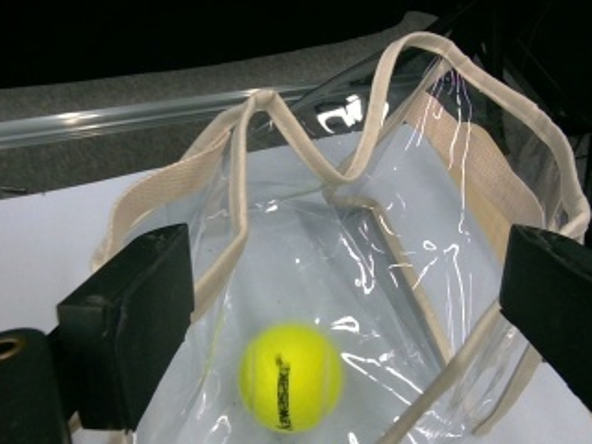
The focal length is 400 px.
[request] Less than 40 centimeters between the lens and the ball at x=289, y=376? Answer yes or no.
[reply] yes
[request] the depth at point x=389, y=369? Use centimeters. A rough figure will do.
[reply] ~31 centimeters
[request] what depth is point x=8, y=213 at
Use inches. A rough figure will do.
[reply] ~13 inches
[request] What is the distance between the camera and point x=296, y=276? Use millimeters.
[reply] ~339 millimeters
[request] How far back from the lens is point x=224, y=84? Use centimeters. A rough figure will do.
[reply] ~126 centimeters
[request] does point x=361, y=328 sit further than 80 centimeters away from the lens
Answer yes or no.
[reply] no
